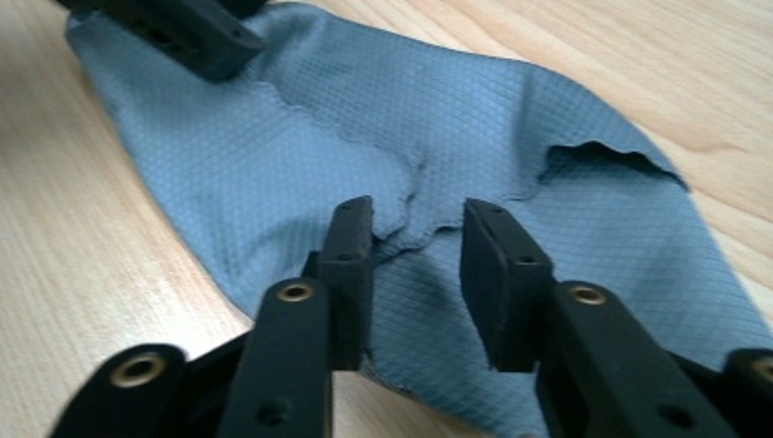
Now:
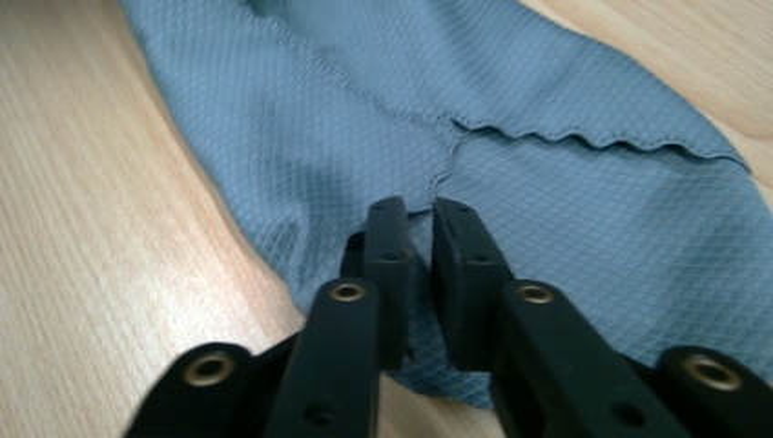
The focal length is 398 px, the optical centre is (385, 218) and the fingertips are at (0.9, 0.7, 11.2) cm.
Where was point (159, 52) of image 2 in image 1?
[130, 119]
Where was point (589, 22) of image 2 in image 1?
[533, 52]
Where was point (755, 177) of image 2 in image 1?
[697, 192]
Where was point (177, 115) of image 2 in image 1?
[143, 171]
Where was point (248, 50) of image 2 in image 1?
[215, 107]
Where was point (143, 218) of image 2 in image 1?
[116, 282]
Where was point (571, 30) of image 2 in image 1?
[515, 59]
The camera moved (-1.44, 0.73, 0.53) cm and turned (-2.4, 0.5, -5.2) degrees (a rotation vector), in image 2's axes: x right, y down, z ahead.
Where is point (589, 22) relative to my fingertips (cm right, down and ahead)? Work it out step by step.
Match in image 1: (533, 52)
Lens distortion: small
Corrected for the turn = (533, 52) rotated by (2.4, -0.5, 5.2) degrees = (547, 47)
Disparity in x = 547 - 589 = -42 px
Pixels from centre = 547 - 385 = 162 px
Depth = (focal length · move right - pixels from centre · move ahead) / disparity = (398 · (-1.44) - 162 · 0.53) / (-42) = (-573.12 - 85.86) / (-42) = -658.98 / (-42) = 15.7 cm
Right of the camera = (x - centre x) · depth / focal length = (589 - 385) · 15.7 / 398 = 8.0 cm
Down from the camera = (y - centre y) · depth / focal length = (22 - 218) · 15.7 / 398 = -7.7 cm
Offset = (right, down, depth) - fingertips = (8.0, -7.7, 15.7) - (0.9, 0.7, 11.2) = (7.1, -8.4, 4.5) cm
Between the fingers? no
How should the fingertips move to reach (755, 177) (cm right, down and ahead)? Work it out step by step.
Match in image 1: (697, 192)
Lens distortion: small
Corrected for the turn = (697, 192) rotated by (2.4, -0.5, 5.2) degrees = (694, 204)
Disparity in x = 694 - 755 = -61 px
Pixels from centre = 694 - 385 = 309 px
Depth = (focal length · move right - pixels from centre · move ahead) / disparity = (398 · (-1.44) - 309 · 0.53) / (-61) = (-573.12 - 163.77) / (-61) = -736.89 / (-61) = 12.1 cm
Right of the camera ≈ 11.4 cm
Down from the camera ≈ -1.3 cm
Offset = (right, down, depth) - fingertips = (11.4, -1.3, 12.1) - (0.9, 0.7, 11.2) = (10.5, -2.0, 0.9) cm
Between the fingers? no
